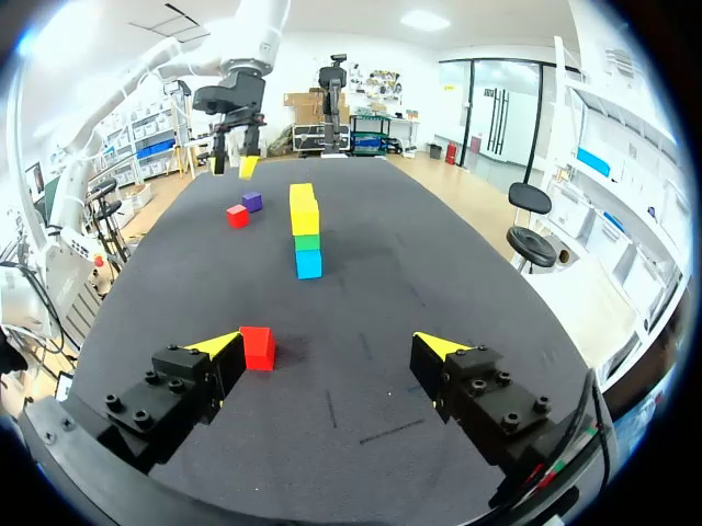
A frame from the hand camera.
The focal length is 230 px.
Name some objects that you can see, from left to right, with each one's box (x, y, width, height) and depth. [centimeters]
- red cube: [227, 205, 22, 23]; 37.9 cm
- red cube: [239, 327, 36, 43]; 18.1 cm
- purple cube: [241, 192, 21, 21]; 42.3 cm
- yellow cube: [290, 183, 25, 26]; 28.8 cm
- yellow cube: [291, 201, 29, 35]; 25.1 cm
- green cube: [294, 235, 26, 16]; 26.8 cm
- blue cube: [296, 250, 26, 29]; 28.1 cm
- black trash can: [429, 144, 13, 16]; 425.8 cm

